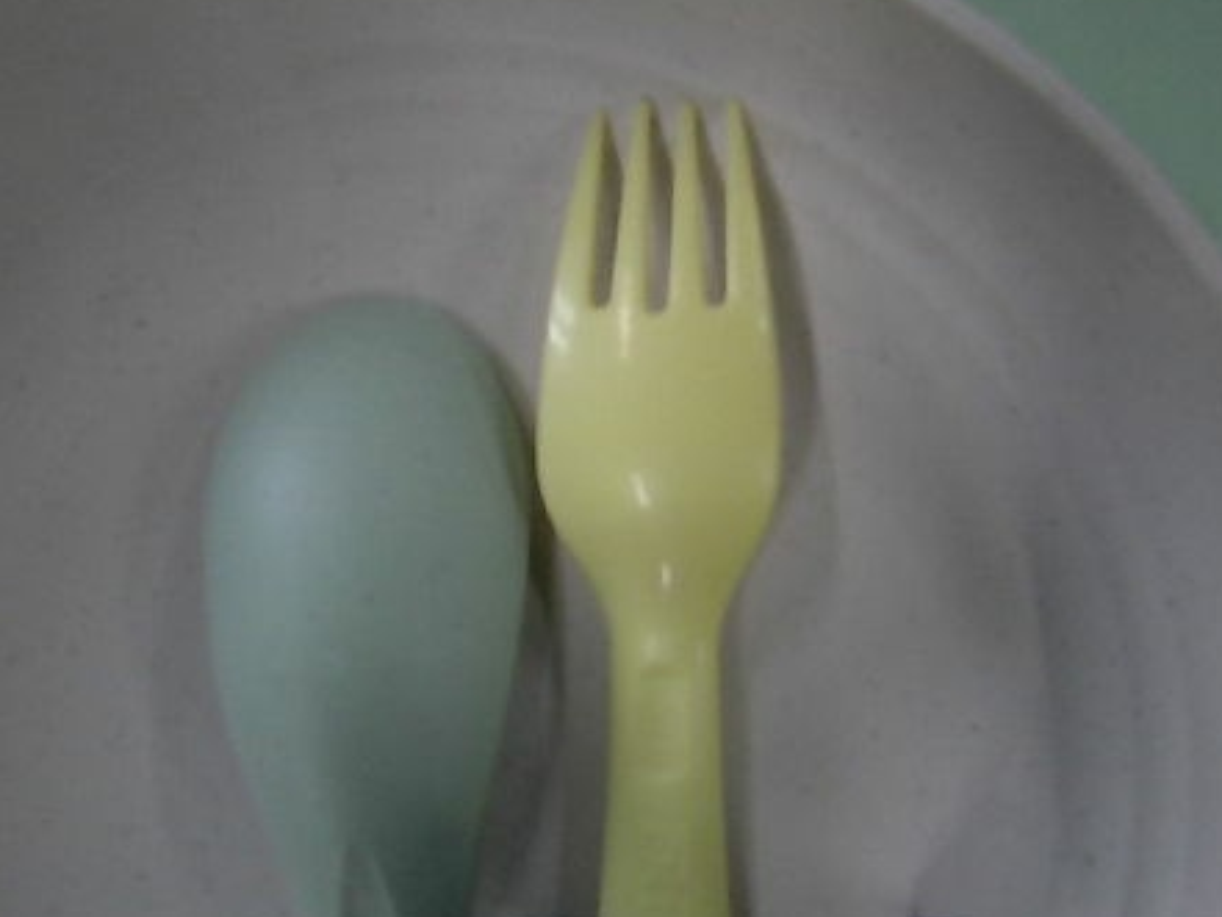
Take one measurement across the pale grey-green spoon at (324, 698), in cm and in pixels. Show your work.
Actual size ≈ 3.3 cm
Opposite edges: (220, 698), (508, 698)
Size in the image = 508 − 220 = 288 px
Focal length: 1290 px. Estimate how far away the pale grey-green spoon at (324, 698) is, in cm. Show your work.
Distance from the camera = focal length × actual size ÷ size in the image = 1290 × 3.3 ÷ 288 = 14.8 cm
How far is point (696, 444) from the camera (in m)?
0.14
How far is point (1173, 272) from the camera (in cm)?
13.1
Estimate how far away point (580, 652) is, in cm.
15.3
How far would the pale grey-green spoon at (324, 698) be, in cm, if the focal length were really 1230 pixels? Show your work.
Distance from the camera = focal length × actual size ÷ size in the image = 1230 × 3.3 ÷ 288 = 14.1 cm
